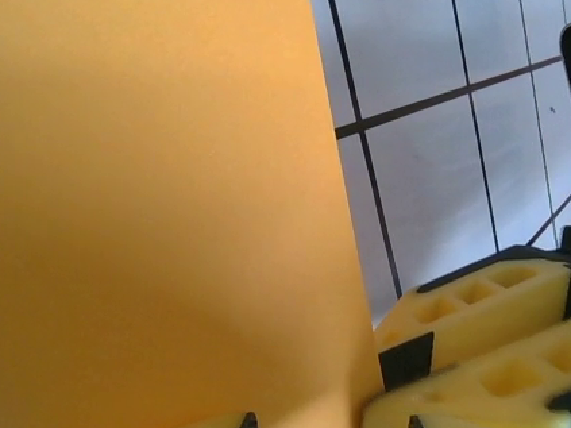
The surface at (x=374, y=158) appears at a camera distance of 0.198 meters.
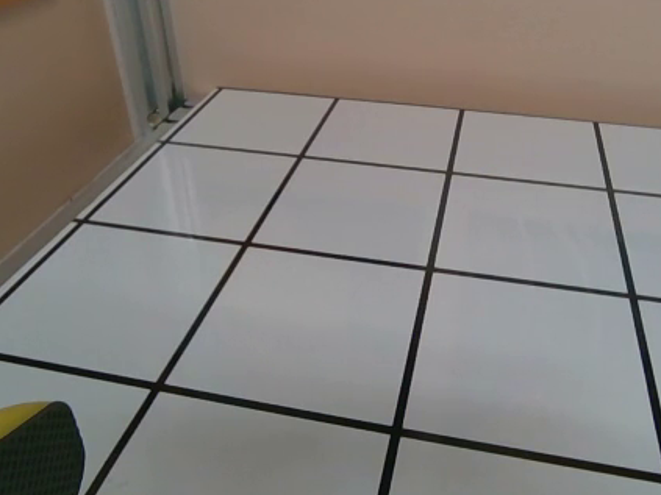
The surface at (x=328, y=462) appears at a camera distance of 0.231 meters.
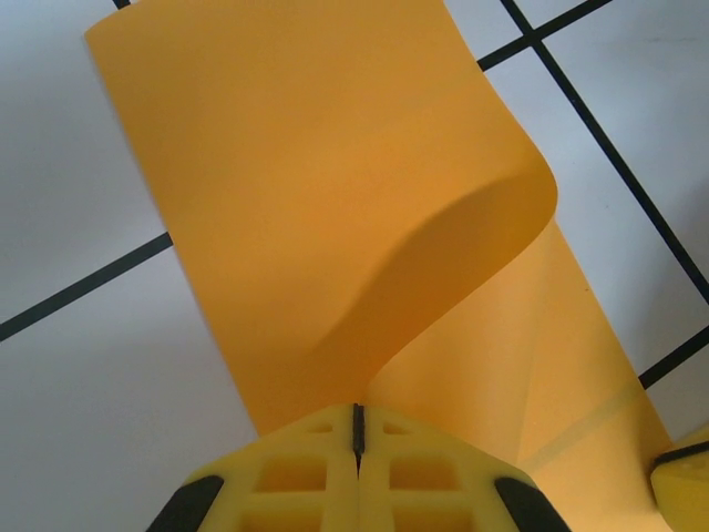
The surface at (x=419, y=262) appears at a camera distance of 0.119 meters.
